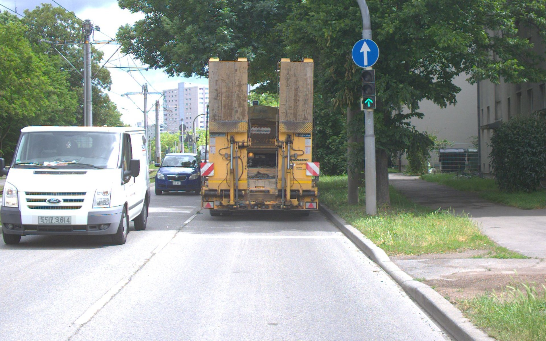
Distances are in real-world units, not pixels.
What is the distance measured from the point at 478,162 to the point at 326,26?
1251 inches

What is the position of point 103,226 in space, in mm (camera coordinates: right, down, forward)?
(-2772, 973, 16088)

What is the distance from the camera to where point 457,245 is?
14.8 meters

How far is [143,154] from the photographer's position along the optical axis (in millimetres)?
17376

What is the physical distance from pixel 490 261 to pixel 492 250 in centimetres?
117

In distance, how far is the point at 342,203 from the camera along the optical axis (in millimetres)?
24936

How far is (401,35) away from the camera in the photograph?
20.7m

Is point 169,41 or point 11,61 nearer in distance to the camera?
point 169,41

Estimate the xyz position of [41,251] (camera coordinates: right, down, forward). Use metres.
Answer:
(-3.49, 1.28, 14.82)

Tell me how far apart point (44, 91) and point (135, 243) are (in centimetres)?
6149

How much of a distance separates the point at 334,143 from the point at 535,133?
25.1m

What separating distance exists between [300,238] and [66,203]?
4.25m

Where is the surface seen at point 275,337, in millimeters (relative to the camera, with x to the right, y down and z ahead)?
(35, 1413, 8133)

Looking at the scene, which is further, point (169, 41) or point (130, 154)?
point (169, 41)

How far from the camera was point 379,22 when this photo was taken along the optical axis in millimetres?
20540

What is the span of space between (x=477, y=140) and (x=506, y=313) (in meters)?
50.4

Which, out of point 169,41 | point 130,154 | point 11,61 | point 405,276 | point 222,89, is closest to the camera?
point 405,276

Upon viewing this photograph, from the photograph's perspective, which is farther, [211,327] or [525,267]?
[525,267]

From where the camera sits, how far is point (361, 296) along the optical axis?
10.4 metres

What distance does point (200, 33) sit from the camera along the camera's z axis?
27.6 m

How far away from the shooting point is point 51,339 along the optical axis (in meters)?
7.96

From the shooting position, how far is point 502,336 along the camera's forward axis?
24.3ft

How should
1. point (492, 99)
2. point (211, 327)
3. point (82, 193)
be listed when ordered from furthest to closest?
point (492, 99) > point (82, 193) > point (211, 327)
